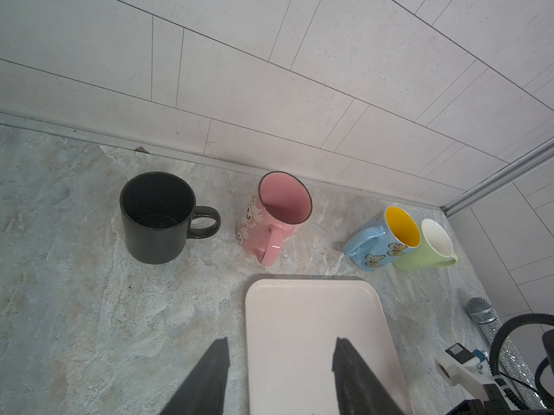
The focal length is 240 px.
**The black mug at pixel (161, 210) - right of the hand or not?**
no

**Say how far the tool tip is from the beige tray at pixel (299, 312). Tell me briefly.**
The beige tray lies roughly 31.2 centimetres from the fingertips.

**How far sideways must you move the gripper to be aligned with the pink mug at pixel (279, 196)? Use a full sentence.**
Measured sideways from the fingers, the position of the pink mug at pixel (279, 196) is 0.6 centimetres to the left.

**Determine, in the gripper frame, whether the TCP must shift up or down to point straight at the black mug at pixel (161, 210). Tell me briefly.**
Go down.

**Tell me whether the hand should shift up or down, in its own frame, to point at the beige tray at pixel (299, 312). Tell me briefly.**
Move down.

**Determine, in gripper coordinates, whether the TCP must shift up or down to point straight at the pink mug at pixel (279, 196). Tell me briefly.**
It's down in the gripper's frame.

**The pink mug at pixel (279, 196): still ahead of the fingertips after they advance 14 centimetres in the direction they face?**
yes

